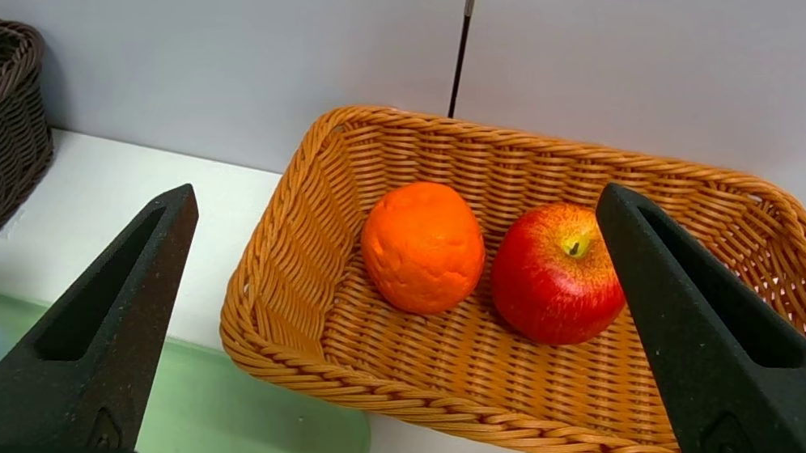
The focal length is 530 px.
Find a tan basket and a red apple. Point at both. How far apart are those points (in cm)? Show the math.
Tan basket: pixel (444, 370), depth ≈ 31.3 cm
Red apple: pixel (559, 298), depth ≈ 27.7 cm
Gap across the image ≈ 7.2 cm
Depth gap = 31.3 - 27.7 = 3.6 cm
Distance = √(gap across the image² + depth gap²) = √(7.2² + 3.6²) = 8.0 cm
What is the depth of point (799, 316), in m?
0.26
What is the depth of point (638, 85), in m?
0.29
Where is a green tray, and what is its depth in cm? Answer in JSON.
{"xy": [243, 439], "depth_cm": 30.3}
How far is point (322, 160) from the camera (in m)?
0.34
